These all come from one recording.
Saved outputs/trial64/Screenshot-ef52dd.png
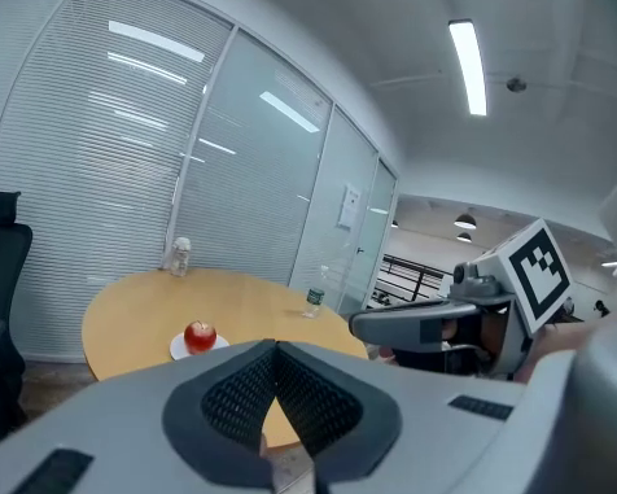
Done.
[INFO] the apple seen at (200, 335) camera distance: 0.4 meters
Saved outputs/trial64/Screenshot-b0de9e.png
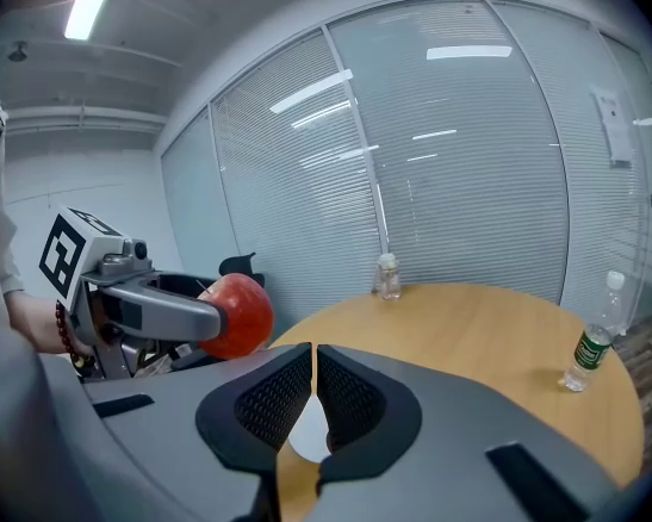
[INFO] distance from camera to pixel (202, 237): 1.4 meters
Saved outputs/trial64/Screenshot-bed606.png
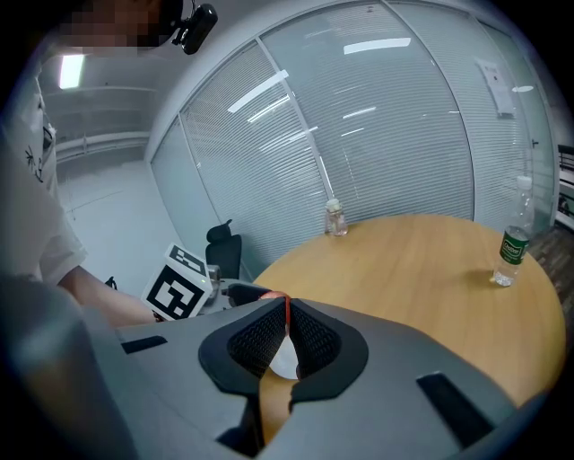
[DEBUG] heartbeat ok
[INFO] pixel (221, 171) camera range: 1.0 meters
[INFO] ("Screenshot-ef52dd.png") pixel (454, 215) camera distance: 4.7 meters
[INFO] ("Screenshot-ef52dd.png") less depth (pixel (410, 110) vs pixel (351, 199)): pixel (351, 199)
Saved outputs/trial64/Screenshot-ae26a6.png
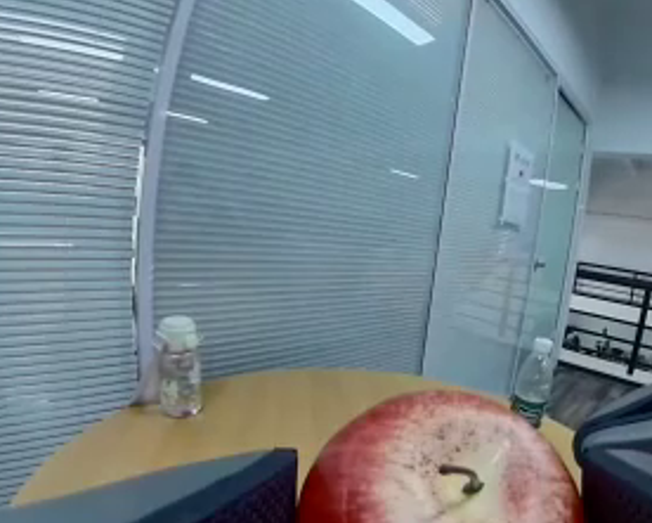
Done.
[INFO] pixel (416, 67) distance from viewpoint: 1.2 meters
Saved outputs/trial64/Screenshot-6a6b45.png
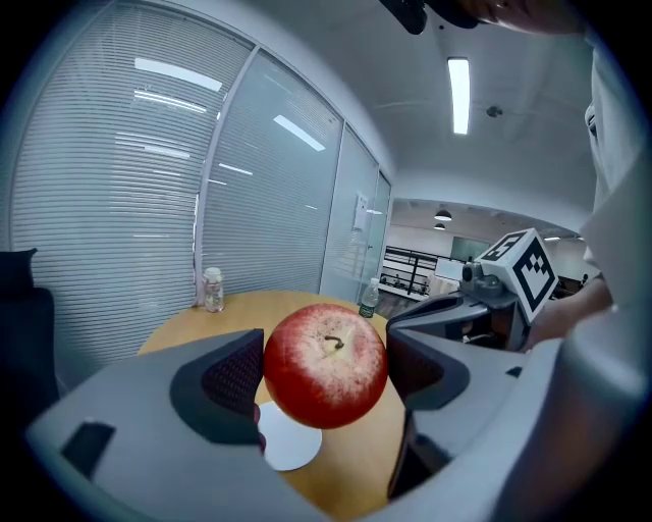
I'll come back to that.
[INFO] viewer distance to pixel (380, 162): 2.3 meters
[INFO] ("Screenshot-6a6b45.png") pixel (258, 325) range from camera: 0.5 meters
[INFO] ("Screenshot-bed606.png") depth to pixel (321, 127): 0.7 meters
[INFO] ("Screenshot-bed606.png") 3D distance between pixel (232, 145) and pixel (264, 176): 0.4 meters
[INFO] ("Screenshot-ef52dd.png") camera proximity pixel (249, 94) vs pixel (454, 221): pixel (249, 94)
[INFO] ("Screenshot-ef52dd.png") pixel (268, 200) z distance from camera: 1.4 meters
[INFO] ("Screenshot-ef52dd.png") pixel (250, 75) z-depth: 1.0 meters
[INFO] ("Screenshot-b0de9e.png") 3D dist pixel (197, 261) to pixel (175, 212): 0.6 meters
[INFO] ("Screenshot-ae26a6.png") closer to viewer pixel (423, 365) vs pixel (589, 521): pixel (589, 521)
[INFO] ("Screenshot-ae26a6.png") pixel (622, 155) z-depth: 2.5 meters
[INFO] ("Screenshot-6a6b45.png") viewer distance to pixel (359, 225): 2.1 meters
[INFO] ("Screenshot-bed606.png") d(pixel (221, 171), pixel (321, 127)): 0.9 meters
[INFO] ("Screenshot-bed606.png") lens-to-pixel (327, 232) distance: 0.8 meters
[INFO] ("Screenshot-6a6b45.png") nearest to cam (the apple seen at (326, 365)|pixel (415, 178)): the apple seen at (326, 365)
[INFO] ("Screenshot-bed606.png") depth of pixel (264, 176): 0.9 meters
